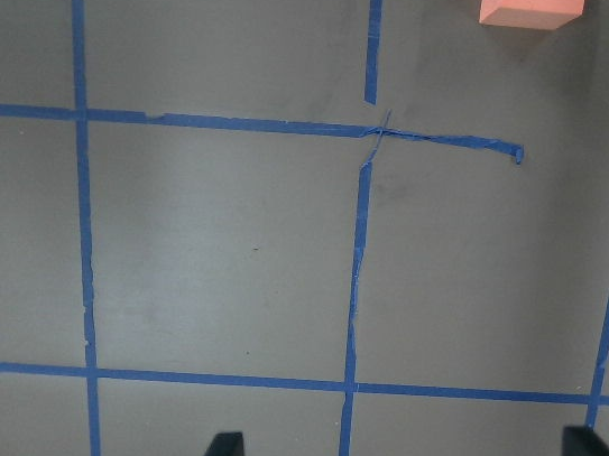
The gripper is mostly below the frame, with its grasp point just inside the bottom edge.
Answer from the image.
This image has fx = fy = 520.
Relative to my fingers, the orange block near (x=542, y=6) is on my right.
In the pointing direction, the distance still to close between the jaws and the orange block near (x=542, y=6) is 23.7 centimetres.
